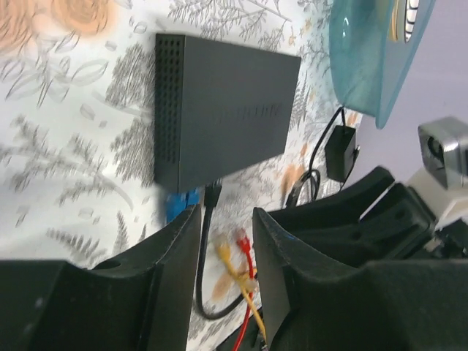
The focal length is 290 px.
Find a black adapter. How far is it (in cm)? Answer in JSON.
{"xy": [340, 148], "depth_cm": 50.6}
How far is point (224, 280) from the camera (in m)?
0.345
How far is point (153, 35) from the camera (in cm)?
16.8
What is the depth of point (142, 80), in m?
0.172
